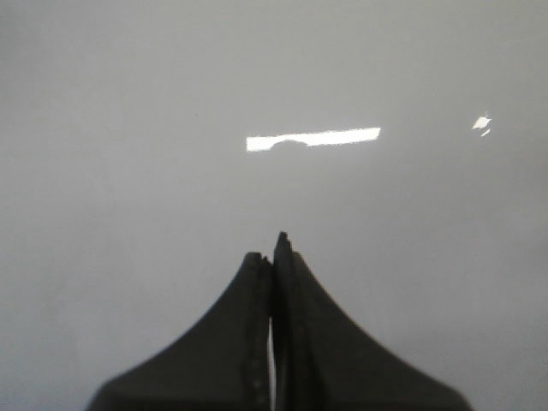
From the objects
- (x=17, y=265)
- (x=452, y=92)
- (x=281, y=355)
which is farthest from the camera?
(x=452, y=92)

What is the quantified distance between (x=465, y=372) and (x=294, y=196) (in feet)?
0.755

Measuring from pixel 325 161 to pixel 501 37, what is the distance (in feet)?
0.678

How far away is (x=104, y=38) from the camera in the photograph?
36.2 centimetres

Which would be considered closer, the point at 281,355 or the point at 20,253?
the point at 281,355

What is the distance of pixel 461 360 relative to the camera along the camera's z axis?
0.396 m

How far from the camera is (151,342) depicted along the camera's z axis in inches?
14.34

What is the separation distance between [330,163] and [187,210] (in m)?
0.135

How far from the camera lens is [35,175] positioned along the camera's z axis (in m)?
0.355

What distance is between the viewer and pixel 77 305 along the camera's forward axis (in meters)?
0.358

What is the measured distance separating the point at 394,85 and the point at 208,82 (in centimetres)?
17.0

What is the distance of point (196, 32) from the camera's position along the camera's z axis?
0.370m

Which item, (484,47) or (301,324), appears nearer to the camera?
(301,324)

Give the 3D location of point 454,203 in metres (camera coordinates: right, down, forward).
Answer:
(0.168, 0.016, 0.395)

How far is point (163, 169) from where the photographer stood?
0.367m

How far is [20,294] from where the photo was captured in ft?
1.159

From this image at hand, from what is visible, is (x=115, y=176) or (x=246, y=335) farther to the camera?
(x=115, y=176)

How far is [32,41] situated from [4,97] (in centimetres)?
5.2

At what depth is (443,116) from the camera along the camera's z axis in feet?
1.295

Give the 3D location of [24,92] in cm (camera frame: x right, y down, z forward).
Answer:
(-21.0, -7.9, 35.5)

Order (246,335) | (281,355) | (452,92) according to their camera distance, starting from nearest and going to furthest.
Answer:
(246,335) < (281,355) < (452,92)

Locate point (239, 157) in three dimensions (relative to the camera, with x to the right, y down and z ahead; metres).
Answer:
(-0.032, -0.026, 0.374)

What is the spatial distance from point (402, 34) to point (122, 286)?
33.7 cm
